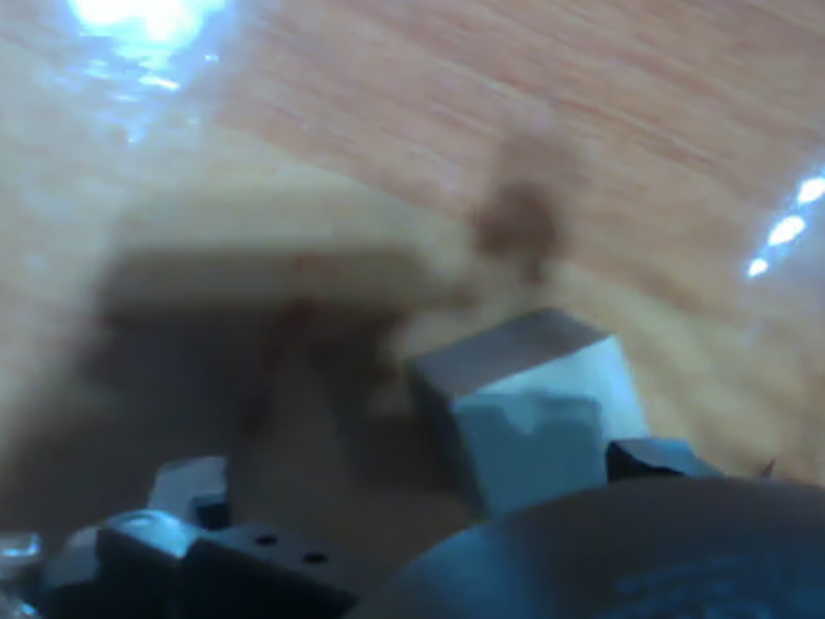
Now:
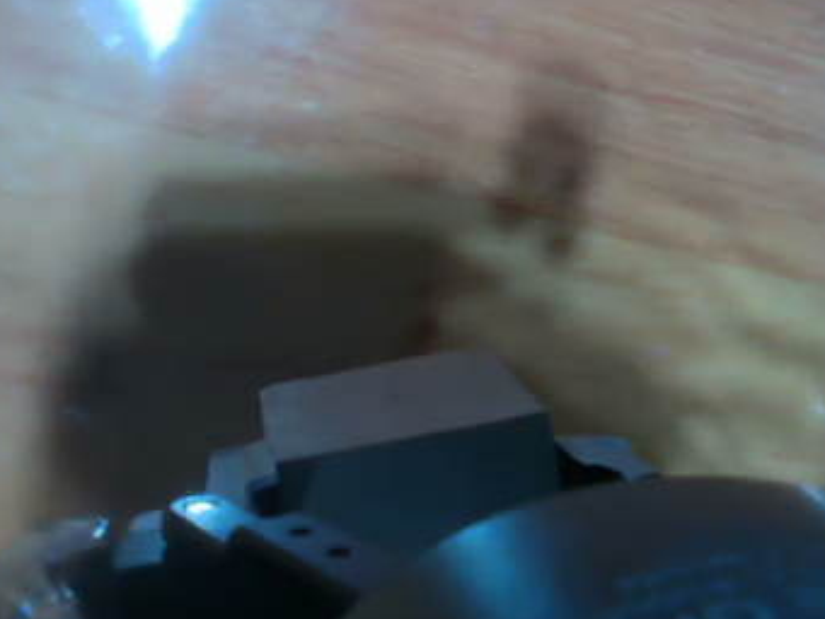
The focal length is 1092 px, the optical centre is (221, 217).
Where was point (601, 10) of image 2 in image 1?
[525, 5]
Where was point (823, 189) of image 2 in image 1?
[721, 218]
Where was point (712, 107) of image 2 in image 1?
[625, 122]
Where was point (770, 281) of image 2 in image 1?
[664, 310]
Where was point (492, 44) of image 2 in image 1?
[411, 23]
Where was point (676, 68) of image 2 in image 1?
[594, 76]
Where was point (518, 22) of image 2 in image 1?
[441, 5]
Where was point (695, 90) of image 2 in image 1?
[610, 102]
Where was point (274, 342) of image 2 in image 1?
[146, 305]
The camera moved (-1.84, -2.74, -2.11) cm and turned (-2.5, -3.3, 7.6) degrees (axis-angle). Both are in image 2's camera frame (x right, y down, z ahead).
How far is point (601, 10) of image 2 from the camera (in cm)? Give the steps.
In image 1: (525, 5)
Lens distortion: small
Without the rotation = (525, 5) rotated by (2.5, 3.3, -7.6) degrees = (562, -93)
Parallax in y = -93 - 10 = -103 px
Pixels from centre = -93 - 217 = -310 px
Depth = (focal length * move down - pixels from centre * move ahead) / parallax = (1092 * (-2.74) - (-310) * (-2.11)) / (-103) = (-2992.08 - 654.1) / (-103) = -3646.18 / (-103) = 35.4 cm
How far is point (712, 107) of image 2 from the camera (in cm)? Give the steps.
In image 1: (625, 122)
Lens distortion: small
Without the rotation = (625, 122) rotated by (2.5, 3.3, -7.6) degrees = (681, 13)
Parallax in y = 13 - 107 = -94 px
Pixels from centre = 13 - 217 = -204 px
Depth = (focal length * move down - pixels from centre * move ahead) / parallax = (1092 * (-2.74) - (-204) * (-2.11)) / (-94) = (-2992.08 - 430.44) / (-94) = -3422.52 / (-94) = 36.4 cm
